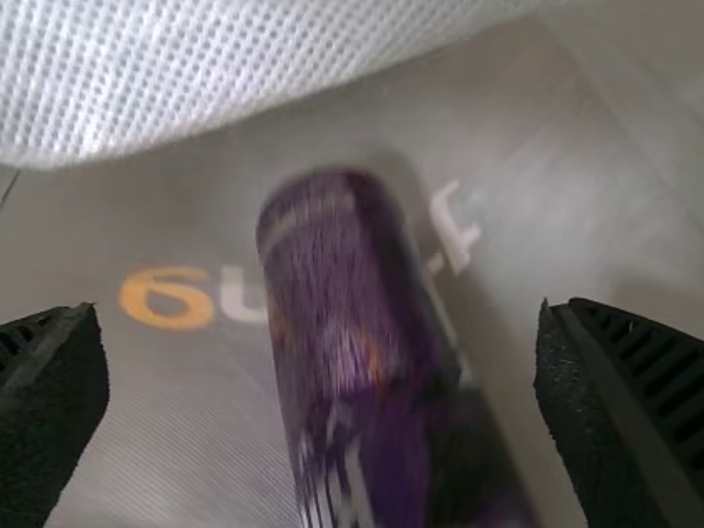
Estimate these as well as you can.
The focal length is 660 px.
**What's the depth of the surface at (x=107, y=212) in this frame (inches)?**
12.1 in

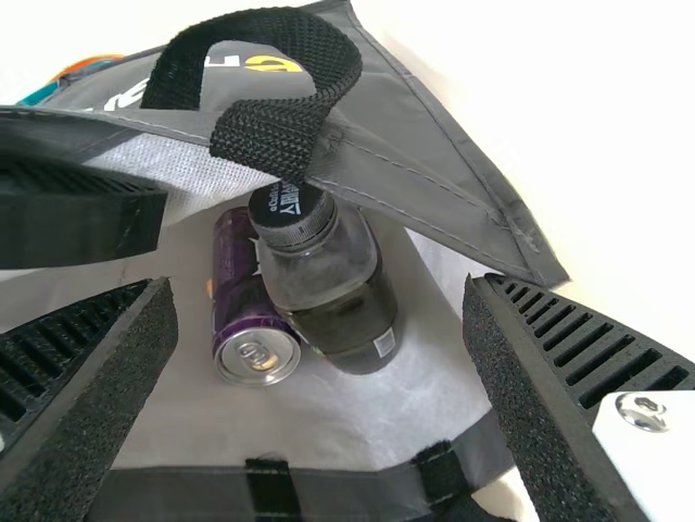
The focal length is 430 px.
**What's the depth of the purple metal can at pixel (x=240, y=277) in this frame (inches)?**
11.6 in

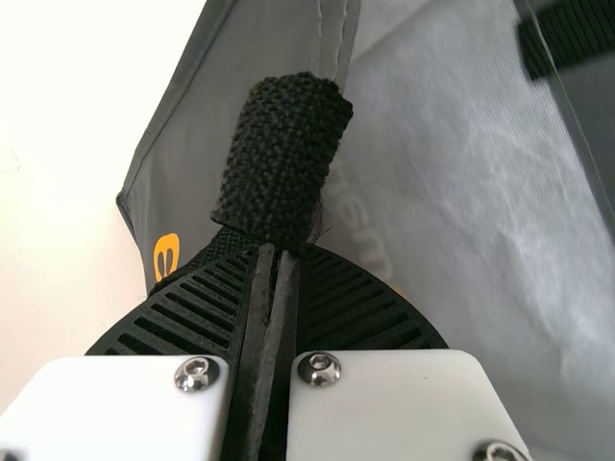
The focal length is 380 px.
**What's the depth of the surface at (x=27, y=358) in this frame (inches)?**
13.5 in

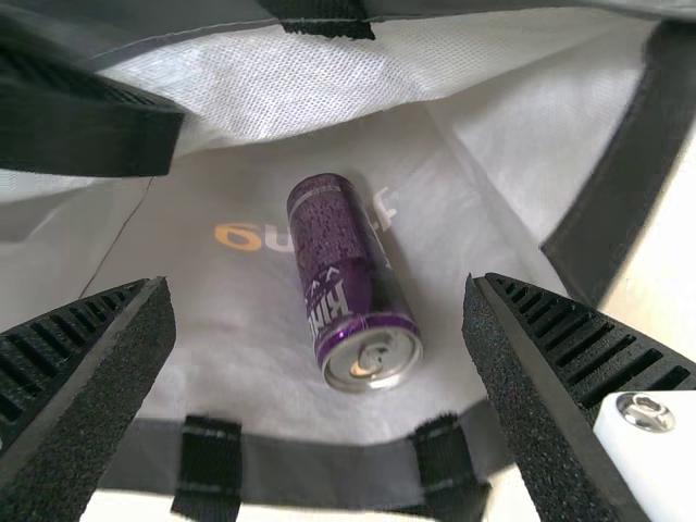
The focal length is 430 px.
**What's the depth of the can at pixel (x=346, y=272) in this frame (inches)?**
8.9 in

